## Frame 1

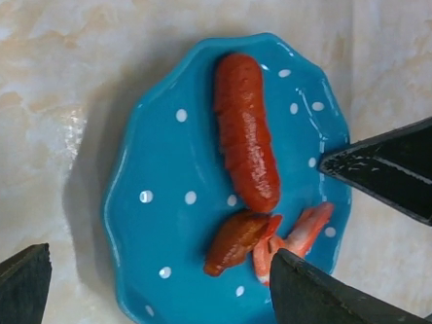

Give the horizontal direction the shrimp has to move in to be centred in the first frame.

left

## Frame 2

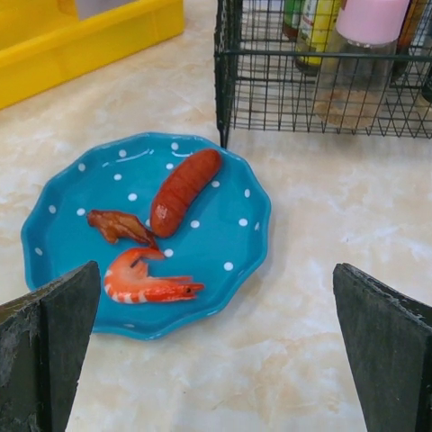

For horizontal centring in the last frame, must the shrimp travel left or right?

right

